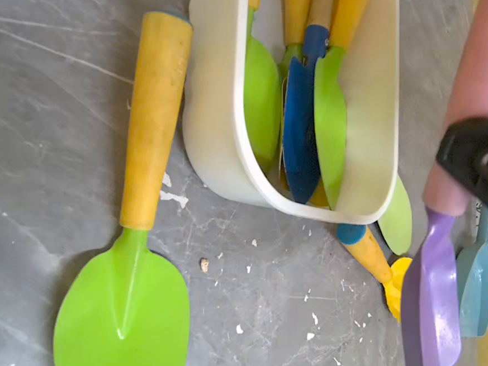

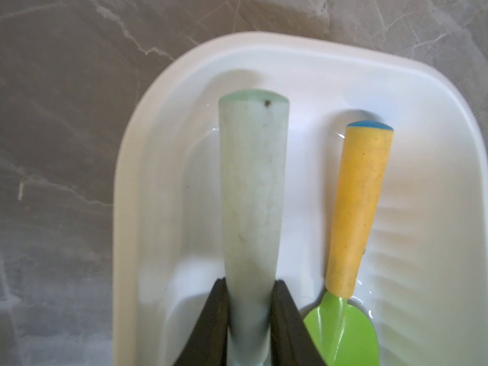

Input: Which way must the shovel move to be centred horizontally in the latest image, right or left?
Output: left
